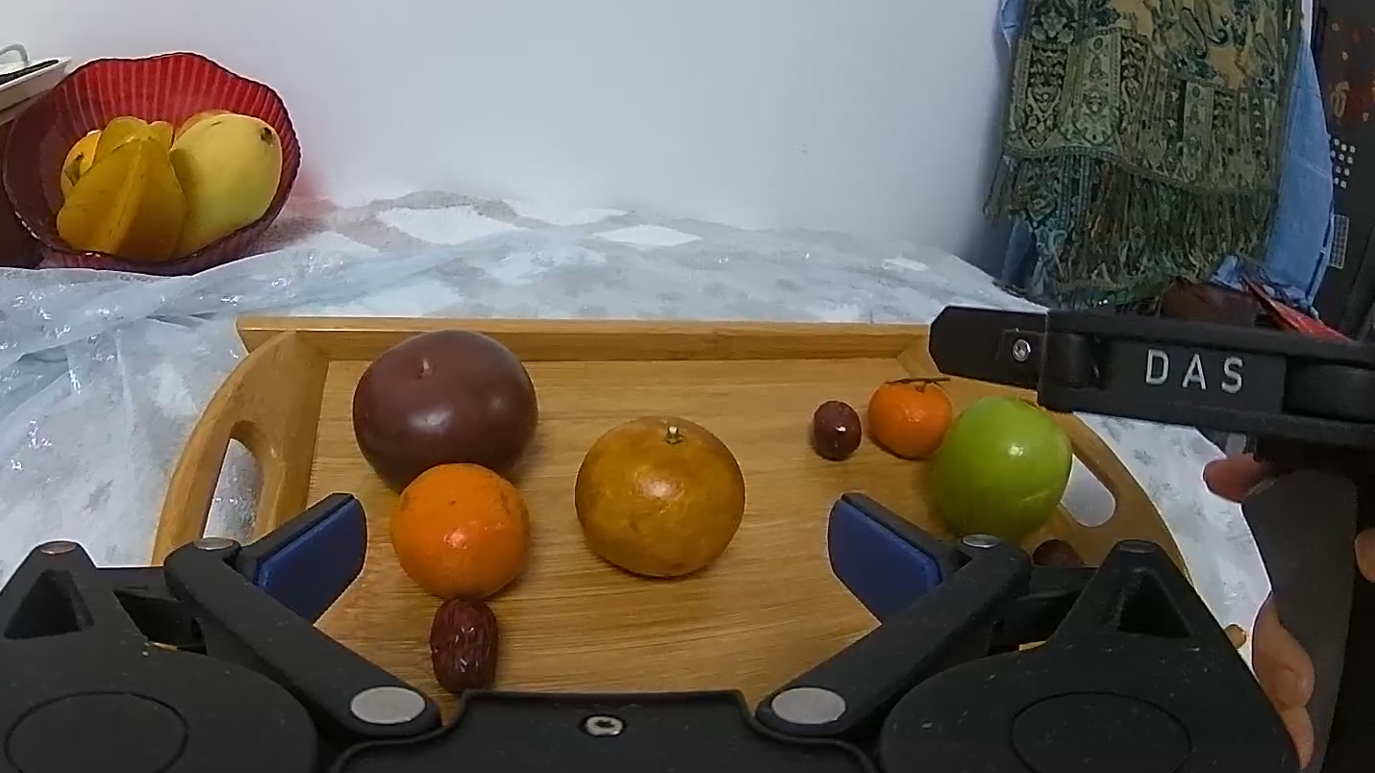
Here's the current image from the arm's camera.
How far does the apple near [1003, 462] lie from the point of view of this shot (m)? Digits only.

0.238

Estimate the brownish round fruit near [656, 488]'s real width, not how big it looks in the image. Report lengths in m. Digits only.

0.053

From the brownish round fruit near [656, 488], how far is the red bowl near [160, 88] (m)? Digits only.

0.506

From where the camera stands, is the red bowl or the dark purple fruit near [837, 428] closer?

dark purple fruit

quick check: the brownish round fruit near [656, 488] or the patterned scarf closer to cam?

brownish round fruit

